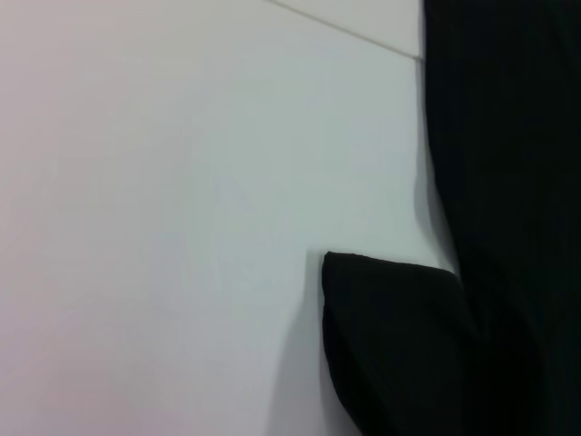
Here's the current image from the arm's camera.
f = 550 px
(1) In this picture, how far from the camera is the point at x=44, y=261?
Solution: 20.1 centimetres
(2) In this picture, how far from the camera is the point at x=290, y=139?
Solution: 27.6 centimetres
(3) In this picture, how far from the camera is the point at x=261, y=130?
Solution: 27.1 centimetres
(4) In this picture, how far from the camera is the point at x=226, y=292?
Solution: 22.2 centimetres
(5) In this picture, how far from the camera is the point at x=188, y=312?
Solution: 21.2 centimetres
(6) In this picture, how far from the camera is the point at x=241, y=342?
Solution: 21.5 centimetres
